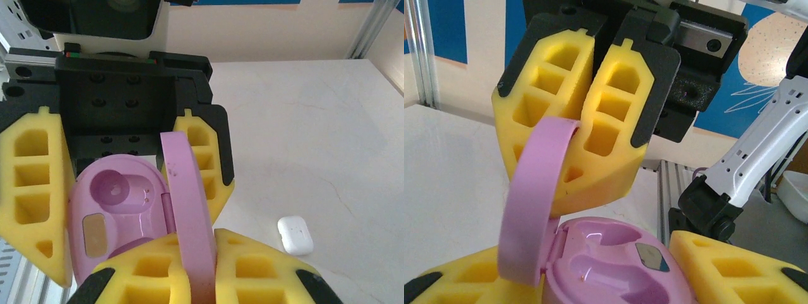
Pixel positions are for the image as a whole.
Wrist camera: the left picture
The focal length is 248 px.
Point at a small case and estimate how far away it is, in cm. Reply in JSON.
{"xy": [295, 235], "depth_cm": 37.5}
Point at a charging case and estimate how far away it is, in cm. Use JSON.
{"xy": [120, 216], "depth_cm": 9.8}
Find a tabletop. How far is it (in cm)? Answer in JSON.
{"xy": [328, 126], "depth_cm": 54.7}
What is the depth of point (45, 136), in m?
0.094
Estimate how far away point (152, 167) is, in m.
0.102
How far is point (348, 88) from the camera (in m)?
0.636
